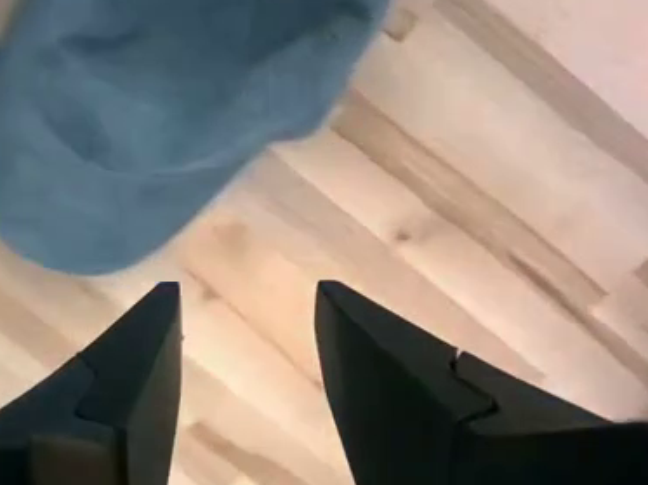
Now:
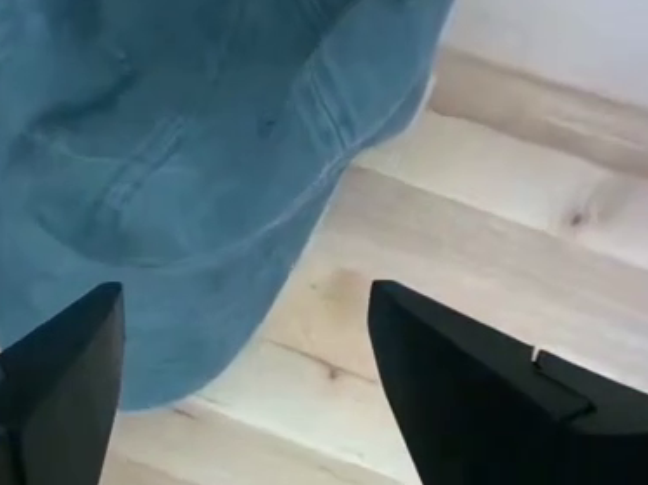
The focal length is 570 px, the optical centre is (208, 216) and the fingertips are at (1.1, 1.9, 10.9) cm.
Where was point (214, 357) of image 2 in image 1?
[126, 253]
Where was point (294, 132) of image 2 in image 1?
[235, 107]
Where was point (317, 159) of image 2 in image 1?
[245, 128]
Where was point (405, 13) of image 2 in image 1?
[325, 57]
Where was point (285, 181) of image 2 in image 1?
[220, 137]
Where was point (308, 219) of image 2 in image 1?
[226, 172]
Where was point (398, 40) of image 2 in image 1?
[315, 73]
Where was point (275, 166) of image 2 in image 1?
[216, 124]
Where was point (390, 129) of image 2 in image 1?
[299, 130]
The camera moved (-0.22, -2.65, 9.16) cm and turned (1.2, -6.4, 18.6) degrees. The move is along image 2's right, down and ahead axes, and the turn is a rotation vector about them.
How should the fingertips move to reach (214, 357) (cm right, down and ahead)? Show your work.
Same point in image 1: (126, 253)
Lens distortion: small
With the camera's turn undone = (126, 253) rotated by (-1.2, 6.4, -18.6) degrees = (207, 278)
Shift in y = 278 - 357 = -79 px
Pixels from centre = 278 - 216 = 62 px
Depth = (focal length * move down - pixels from centre * move ahead) / shift = (570 * (-2.65) - 62 * 9.16) / (-79) = (-1510.5 - 567.92) / (-79) = -2078.42 / (-79) = 26.3 cm
Right of the camera = (x - centre x) * depth / focal length = (214 - 208) * 26.3 / 570 = 0.3 cm
Down from the camera = (y - centre y) * depth / focal length = (357 - 216) * 26.3 / 570 = 6.5 cm
From the fingertips = (right, down, depth) - fingertips = (0.3, 6.5, 26.3) - (1.1, 1.9, 10.9) = (-0.8, 4.6, 15.4) cm
Would closing now pinch that exact spot? no
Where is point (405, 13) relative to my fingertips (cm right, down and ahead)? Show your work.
Same point in image 1: (325, 57)
Lens distortion: small
With the camera's turn undone = (325, 57) rotated by (-1.2, 6.4, -18.6) degrees = (334, 26)
Shift in x = 334 - 405 = -71 px
Pixels from centre = 334 - 208 = 126 px
Depth = (focal length * move right - pixels from centre * move ahead) / shift = (570 * (-0.22) - 126 * 9.16) / (-71) = (-125.4 - 1154.16) / (-71) = -1279.56 / (-71) = 18.0 cm
Right of the camera = (x - centre x) * depth / focal length = (405 - 208) * 18.0 / 570 = 6.2 cm
Down from the camera = (y - centre y) * depth / focal length = (13 - 216) * 18.0 / 570 = -6.4 cm
From the fingertips = (right, down, depth) - fingertips = (6.2, -6.4, 18.0) - (1.1, 1.9, 10.9) = (5.1, -8.3, 7.1) cm
Would closing now pinch that exact spot? no
